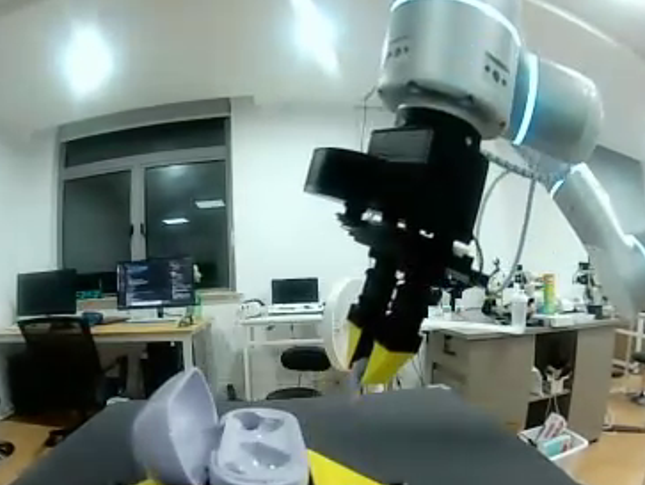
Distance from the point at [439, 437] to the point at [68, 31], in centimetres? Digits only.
251.1
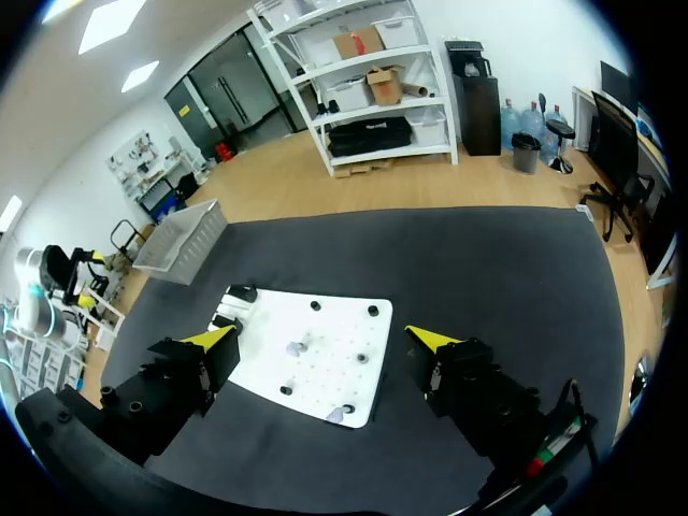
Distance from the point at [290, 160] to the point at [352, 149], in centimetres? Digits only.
115.2
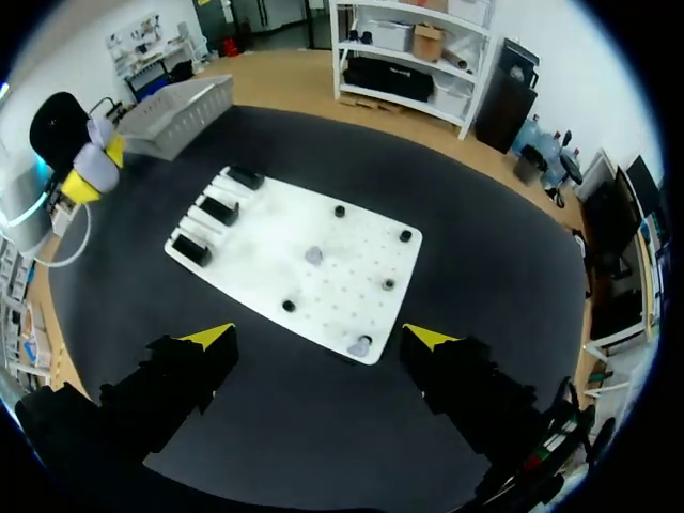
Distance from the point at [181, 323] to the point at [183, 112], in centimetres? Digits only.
37.8
